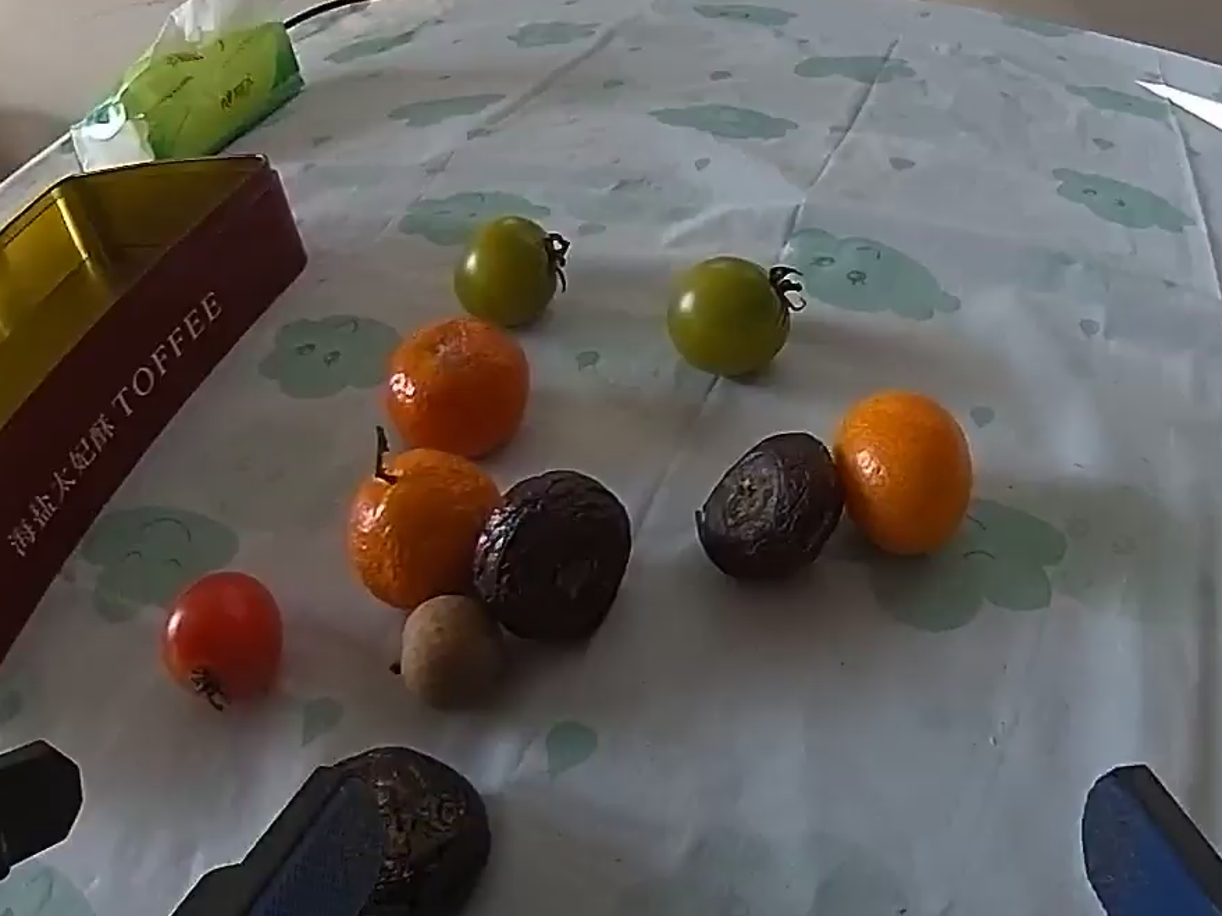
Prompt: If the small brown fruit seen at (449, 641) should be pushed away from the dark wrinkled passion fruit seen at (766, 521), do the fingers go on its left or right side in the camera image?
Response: Right

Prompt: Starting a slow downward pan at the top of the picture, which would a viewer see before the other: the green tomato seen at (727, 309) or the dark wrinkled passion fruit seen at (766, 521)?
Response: The green tomato

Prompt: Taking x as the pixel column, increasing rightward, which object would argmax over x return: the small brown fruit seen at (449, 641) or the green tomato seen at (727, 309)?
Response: The green tomato

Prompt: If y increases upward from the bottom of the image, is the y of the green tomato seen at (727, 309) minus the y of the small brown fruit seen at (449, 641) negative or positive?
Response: Positive

